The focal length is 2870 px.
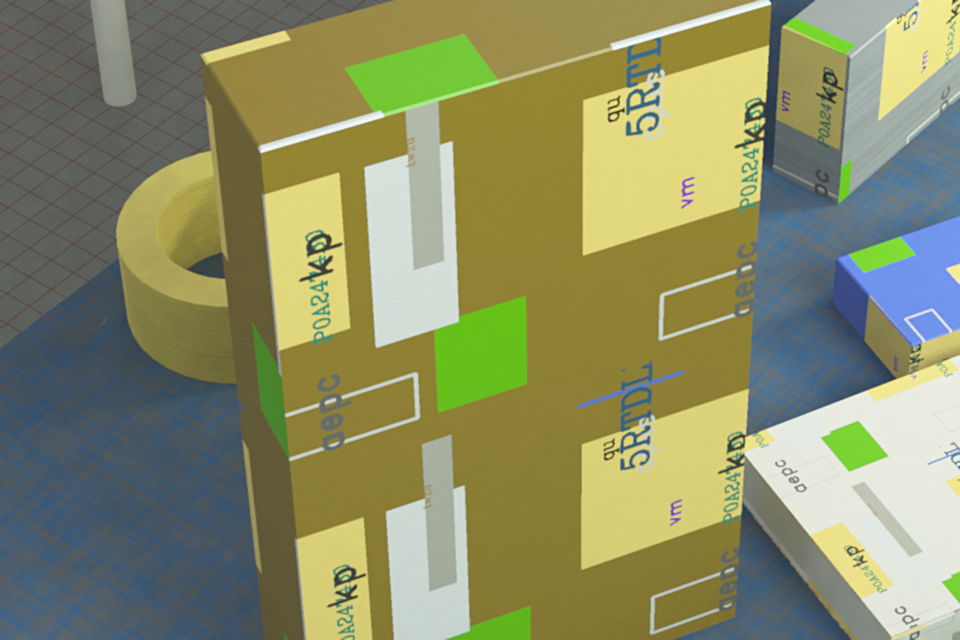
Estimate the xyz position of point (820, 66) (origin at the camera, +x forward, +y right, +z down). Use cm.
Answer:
(135.6, 16.1, -12.0)

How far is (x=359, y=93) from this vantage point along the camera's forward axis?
0.96 metres

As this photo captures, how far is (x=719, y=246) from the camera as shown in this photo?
1057 mm

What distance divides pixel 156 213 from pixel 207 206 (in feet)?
0.12

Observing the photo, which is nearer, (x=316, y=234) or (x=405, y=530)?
(x=316, y=234)

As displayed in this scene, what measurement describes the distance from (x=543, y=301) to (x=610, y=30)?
4.35 inches

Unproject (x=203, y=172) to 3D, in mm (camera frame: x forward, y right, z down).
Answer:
(1354, -130, -70)

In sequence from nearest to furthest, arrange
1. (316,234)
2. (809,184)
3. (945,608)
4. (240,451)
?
1. (316,234)
2. (945,608)
3. (240,451)
4. (809,184)

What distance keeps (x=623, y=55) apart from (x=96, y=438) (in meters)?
0.41

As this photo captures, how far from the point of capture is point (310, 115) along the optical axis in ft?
3.11

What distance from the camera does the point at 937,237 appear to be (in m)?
1.34

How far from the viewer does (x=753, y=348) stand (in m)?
1.33

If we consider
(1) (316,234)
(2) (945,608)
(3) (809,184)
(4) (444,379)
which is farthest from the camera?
(3) (809,184)

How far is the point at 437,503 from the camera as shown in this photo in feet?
3.55

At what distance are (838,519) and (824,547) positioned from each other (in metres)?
0.02

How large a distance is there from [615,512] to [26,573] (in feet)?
0.89

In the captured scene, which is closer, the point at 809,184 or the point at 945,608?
the point at 945,608

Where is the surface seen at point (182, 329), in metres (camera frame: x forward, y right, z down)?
(1.302, -0.135, 0.004)

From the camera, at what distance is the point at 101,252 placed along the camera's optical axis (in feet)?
7.55

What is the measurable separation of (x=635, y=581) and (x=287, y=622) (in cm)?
14.4

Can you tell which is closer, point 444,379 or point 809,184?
point 444,379

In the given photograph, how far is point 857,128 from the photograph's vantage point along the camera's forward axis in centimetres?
138.0

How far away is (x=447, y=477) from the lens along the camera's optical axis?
1.07 m
